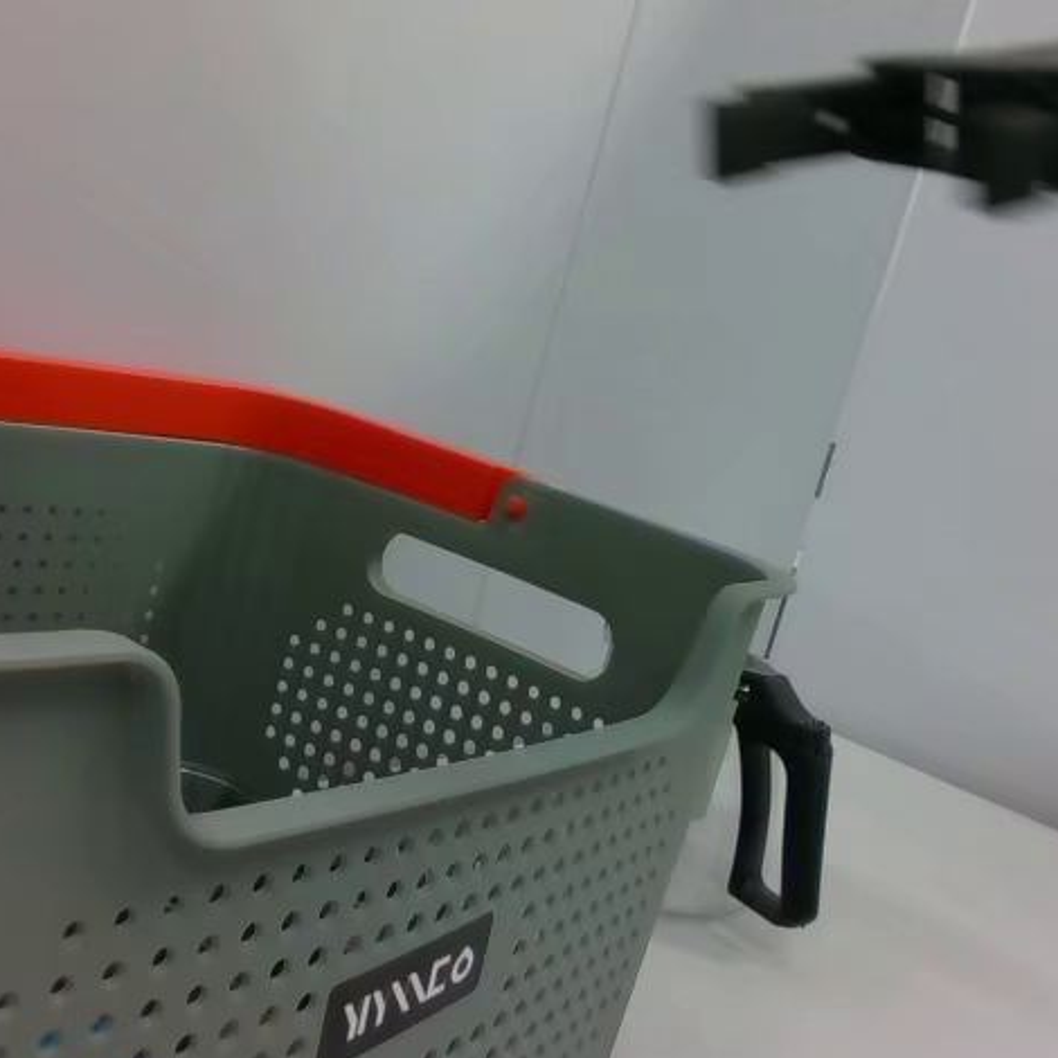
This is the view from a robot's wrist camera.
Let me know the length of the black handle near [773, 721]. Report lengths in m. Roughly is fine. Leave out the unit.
0.11
